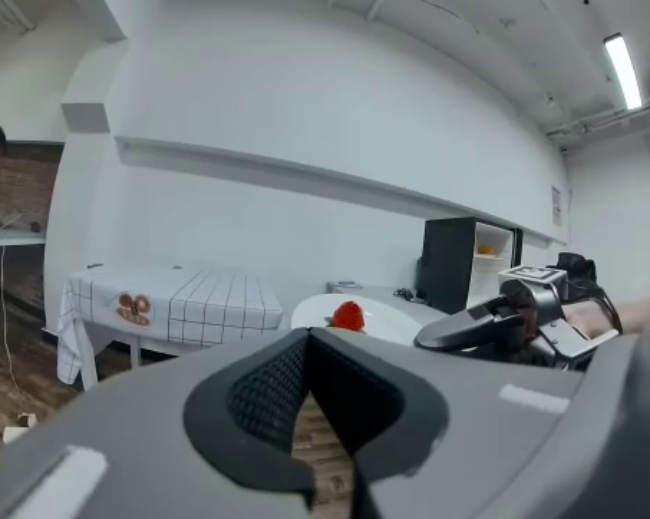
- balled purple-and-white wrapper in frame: No.
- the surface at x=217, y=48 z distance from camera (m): 0.938
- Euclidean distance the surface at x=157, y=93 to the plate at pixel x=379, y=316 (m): 1.676
